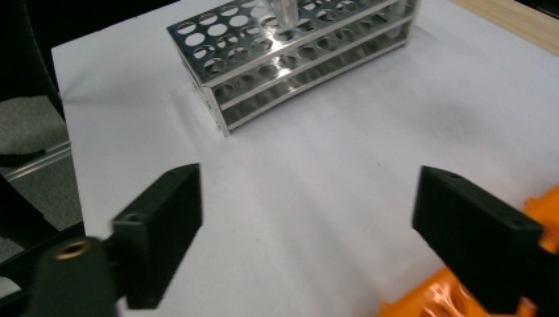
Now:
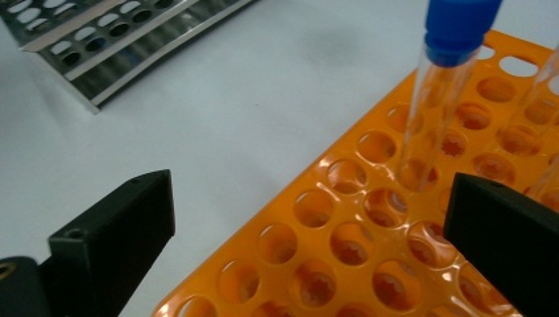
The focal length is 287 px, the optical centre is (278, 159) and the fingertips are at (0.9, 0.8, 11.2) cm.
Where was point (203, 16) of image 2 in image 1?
[344, 62]
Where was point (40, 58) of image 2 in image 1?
[211, 92]
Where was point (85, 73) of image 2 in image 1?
[235, 104]
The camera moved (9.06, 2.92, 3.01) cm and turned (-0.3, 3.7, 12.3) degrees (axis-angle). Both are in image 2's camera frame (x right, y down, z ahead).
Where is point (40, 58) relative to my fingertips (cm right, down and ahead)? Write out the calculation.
Match in image 1: (211, 92)
Lens distortion: small
With the camera's turn undone = (211, 92) rotated by (0.3, -3.7, -12.3) degrees = (178, 107)
Disparity in x = 178 - 40 = 138 px
Pixels from centre = 178 - 278 = -100 px
Depth = (focal length * move right - pixels from centre * move ahead) / disparity = (287 * 9.06 - (-100) * 3.01) / 138 = (2600.22 - (-301)) / 138 = 2901.22 / 138 = 21.0 cm
Right of the camera ~ -17.6 cm
Down from the camera ~ -7.4 cm
From the fingertips = (right, down, depth) - fingertips = (-17.6, -7.4, 21.0) - (0.9, 0.8, 11.2) = (-18.5, -8.2, 9.8) cm
Is that point where the fingertips would close? no
